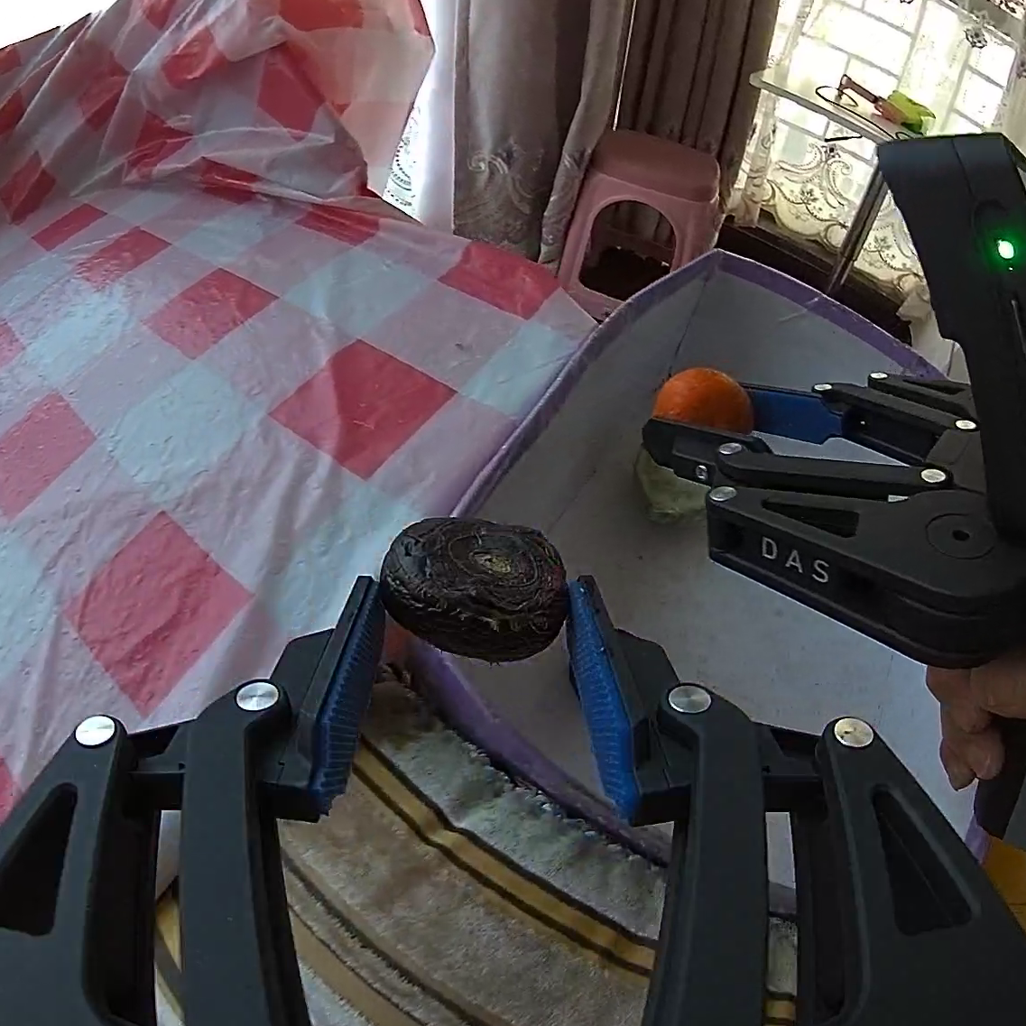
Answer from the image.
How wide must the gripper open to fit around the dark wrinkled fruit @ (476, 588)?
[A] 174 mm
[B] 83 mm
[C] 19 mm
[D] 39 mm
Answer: [D] 39 mm
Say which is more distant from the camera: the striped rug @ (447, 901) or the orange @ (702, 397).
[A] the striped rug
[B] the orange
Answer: [B] the orange
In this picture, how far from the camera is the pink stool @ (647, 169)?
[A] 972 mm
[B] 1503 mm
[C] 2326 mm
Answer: [A] 972 mm
